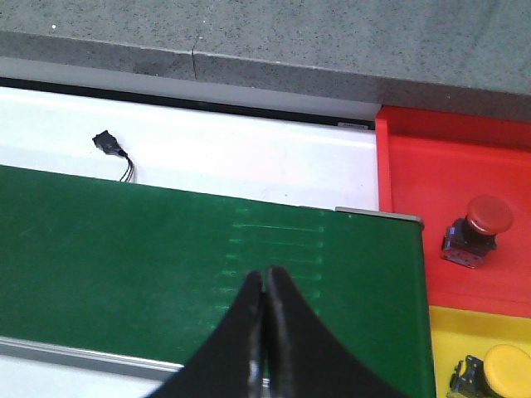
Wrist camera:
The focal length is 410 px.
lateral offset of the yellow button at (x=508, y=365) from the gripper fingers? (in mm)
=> From here, 168 mm right.
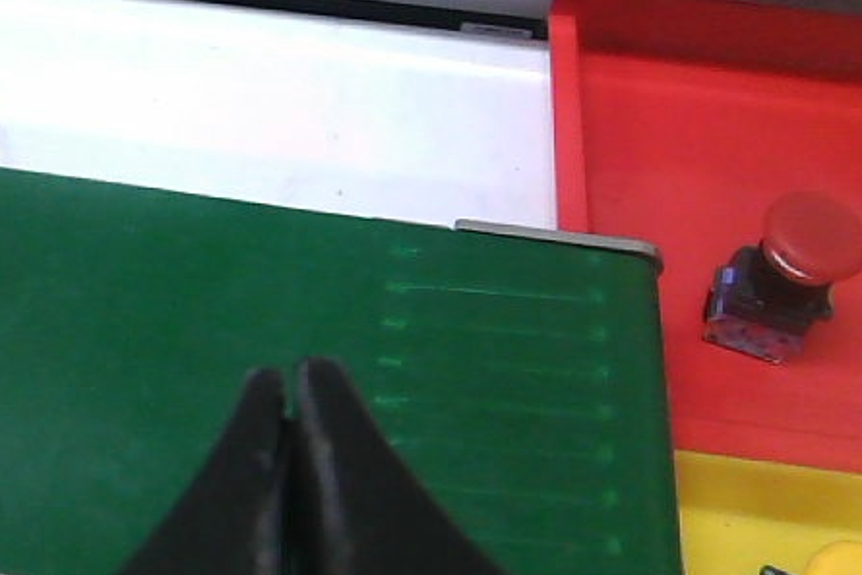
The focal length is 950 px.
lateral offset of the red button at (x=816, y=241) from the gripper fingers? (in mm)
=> From here, 194 mm right.
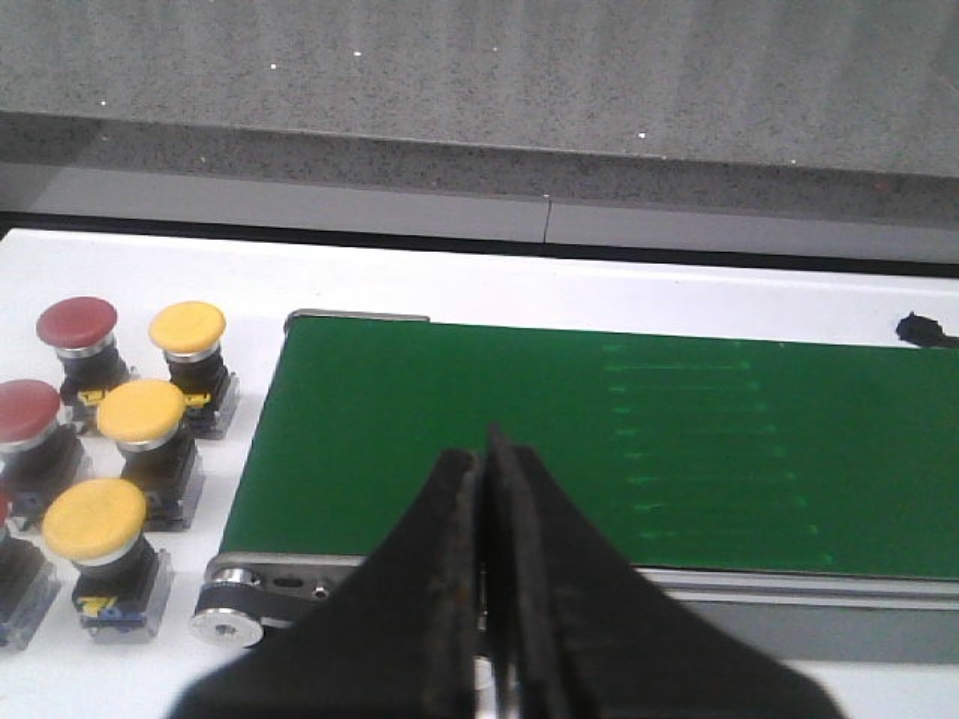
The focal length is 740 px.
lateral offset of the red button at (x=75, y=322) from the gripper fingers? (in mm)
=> From here, 209 mm left.
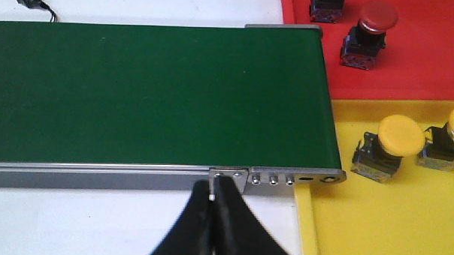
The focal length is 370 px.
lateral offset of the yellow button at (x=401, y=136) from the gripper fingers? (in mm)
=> From here, 156 mm right.
